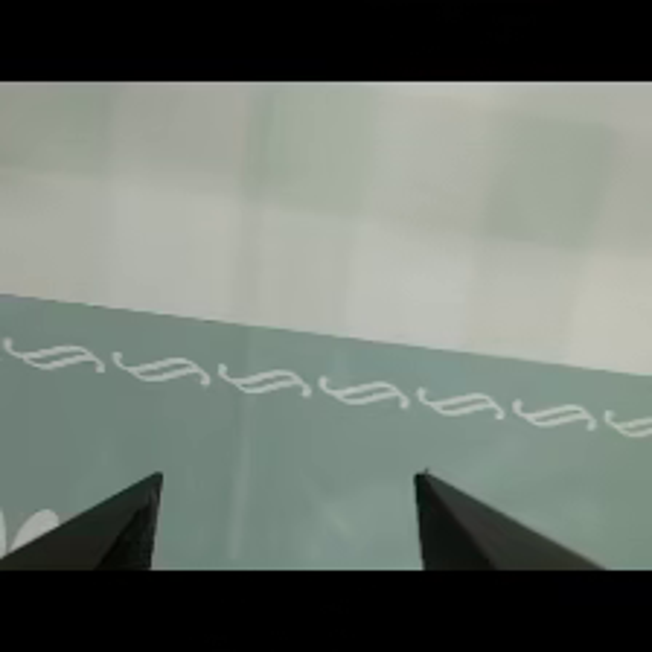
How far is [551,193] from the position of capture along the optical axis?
241 mm

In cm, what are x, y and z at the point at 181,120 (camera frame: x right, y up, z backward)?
(-3.3, 7.9, -21.9)

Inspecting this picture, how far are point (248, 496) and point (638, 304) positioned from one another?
16.8 cm

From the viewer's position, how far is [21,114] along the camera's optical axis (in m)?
0.21

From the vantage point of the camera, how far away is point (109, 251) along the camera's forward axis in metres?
0.23

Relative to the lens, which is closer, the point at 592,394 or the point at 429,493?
the point at 429,493

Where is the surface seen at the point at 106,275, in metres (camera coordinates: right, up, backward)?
(-0.062, 0.030, -0.233)

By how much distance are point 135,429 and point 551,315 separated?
16.4 centimetres

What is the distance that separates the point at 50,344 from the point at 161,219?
6.0 cm

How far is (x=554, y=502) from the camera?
0.911 feet

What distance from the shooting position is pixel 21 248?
0.743 feet

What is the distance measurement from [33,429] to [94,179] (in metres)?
0.09

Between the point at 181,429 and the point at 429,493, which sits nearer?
the point at 429,493

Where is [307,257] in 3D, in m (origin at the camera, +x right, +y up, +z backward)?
(0.009, 0.037, -0.239)

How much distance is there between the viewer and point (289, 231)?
0.23 metres

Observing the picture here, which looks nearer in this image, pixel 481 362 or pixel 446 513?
pixel 446 513

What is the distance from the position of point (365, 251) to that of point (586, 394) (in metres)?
0.11

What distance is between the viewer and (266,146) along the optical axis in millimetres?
225

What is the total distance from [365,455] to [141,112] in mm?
149

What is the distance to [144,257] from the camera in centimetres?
23.2

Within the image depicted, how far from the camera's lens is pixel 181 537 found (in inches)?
10.35
